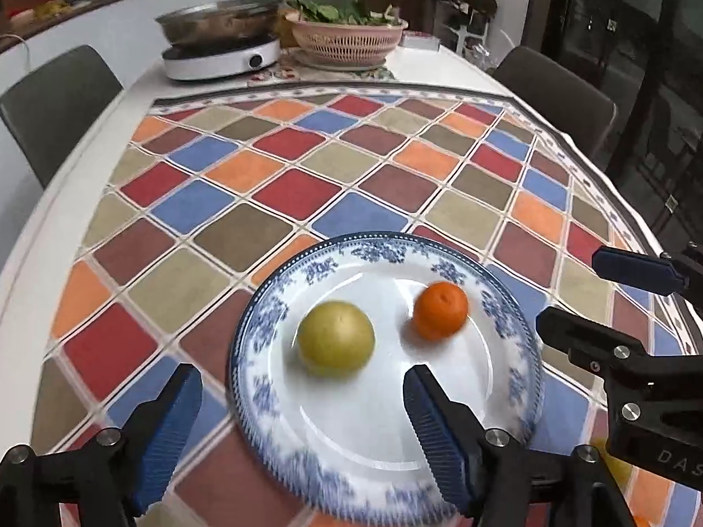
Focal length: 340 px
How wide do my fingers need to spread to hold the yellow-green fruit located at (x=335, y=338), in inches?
1.8 inches

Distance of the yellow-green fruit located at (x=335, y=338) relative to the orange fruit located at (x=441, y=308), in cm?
7.8 centimeters

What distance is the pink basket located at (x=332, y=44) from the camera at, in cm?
51.5 centimeters

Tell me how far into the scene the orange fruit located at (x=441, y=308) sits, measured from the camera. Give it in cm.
21.5 centimeters

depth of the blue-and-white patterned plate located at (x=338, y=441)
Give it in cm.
19.0 centimeters

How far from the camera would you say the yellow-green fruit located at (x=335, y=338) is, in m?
0.193 meters

